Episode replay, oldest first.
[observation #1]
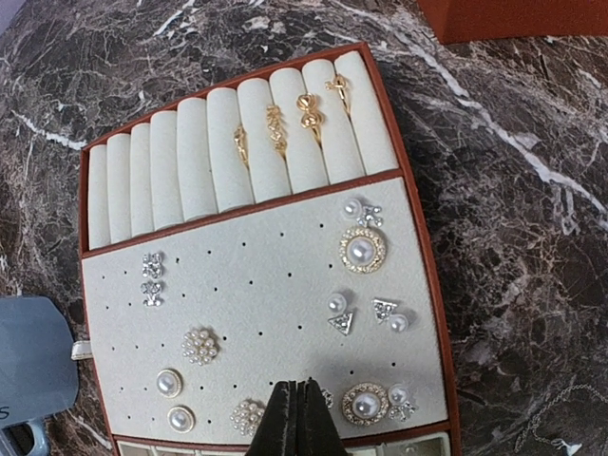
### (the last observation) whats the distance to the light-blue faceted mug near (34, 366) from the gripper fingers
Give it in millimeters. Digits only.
148

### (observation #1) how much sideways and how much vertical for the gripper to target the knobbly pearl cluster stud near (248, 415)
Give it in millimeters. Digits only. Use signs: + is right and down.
(-17, 17)

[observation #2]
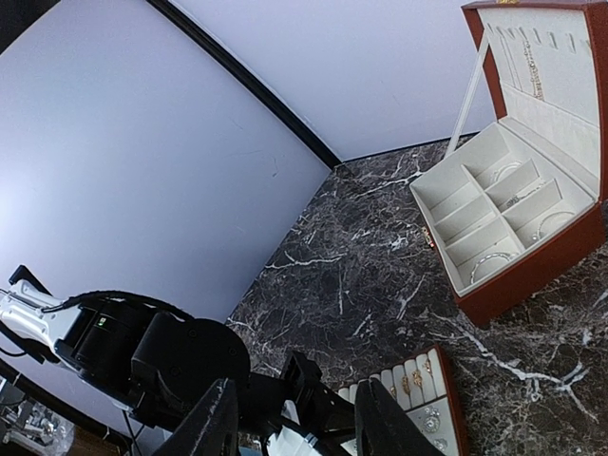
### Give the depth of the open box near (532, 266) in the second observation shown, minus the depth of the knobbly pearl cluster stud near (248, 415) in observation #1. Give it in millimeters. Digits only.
146

